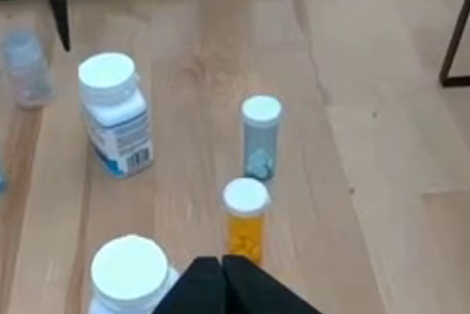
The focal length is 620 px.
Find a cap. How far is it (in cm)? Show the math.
Position in the image: (130, 265)
Edge pixels: (90, 272), (167, 272)
Apparent size = 167 − 90 = 77 px
Real size ≈ 3.9 cm
Depth = focal length × real size / apparent size = 620 × 3.9 / 77 = 31.4 cm
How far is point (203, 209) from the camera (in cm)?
44.3
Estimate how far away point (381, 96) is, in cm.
50.7
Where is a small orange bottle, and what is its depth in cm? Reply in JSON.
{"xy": [245, 196], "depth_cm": 36.9}
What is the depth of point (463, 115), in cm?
48.2
